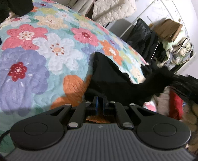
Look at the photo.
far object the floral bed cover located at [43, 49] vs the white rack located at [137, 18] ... white rack
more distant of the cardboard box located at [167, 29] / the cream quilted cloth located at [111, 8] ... cardboard box
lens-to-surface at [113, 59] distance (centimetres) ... 44.3
